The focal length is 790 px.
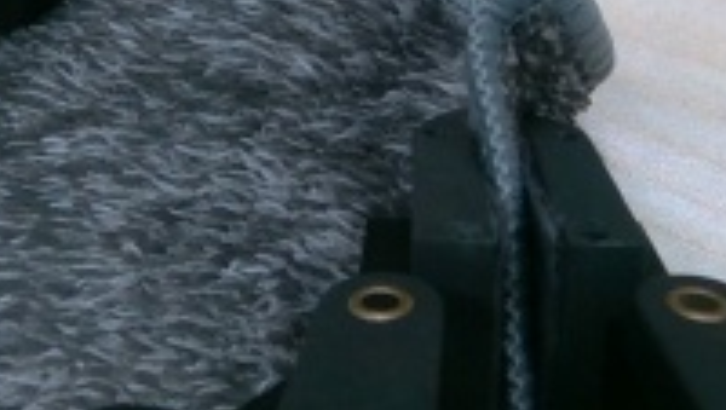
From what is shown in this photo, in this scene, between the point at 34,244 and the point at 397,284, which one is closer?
the point at 397,284

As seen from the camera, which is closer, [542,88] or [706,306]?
[706,306]

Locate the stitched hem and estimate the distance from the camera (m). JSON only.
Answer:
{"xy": [495, 96], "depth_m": 0.082}

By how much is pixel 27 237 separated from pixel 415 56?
5.1cm

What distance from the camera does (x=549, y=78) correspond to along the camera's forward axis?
9.1 centimetres

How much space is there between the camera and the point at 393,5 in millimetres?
99

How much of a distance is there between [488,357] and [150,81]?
56 mm

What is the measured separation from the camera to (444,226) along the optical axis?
73 mm

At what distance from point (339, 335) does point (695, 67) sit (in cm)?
8.3

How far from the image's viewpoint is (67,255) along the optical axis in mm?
96

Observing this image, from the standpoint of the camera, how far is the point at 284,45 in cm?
10.0

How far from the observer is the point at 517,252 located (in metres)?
0.08

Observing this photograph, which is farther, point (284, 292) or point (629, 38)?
point (629, 38)

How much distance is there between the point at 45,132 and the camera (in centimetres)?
10.1

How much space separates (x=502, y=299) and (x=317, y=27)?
0.144 feet

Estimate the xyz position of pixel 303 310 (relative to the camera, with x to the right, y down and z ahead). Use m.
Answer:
(-0.006, 0.012, 0.091)

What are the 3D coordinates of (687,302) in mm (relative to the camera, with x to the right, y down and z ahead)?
(28, 8, 68)

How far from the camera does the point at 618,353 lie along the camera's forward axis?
70mm
